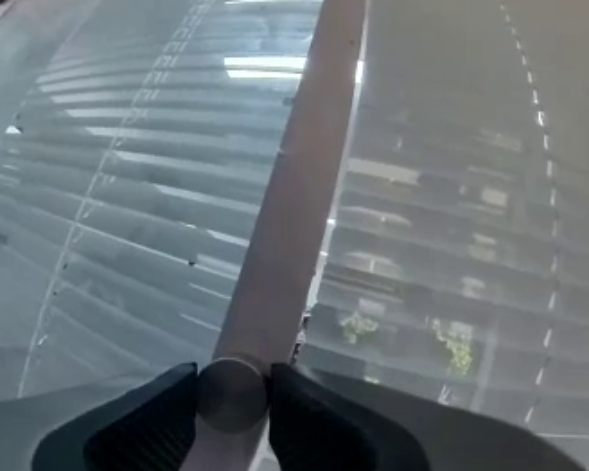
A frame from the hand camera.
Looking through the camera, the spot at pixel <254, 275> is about 11.2 cm away.
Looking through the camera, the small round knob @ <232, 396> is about 9.5 cm away.
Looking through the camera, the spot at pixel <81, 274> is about 16.0 cm away.
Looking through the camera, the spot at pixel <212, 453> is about 9.6 cm away.
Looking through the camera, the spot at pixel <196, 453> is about 9.4 cm away.
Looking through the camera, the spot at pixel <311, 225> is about 11.7 cm away.
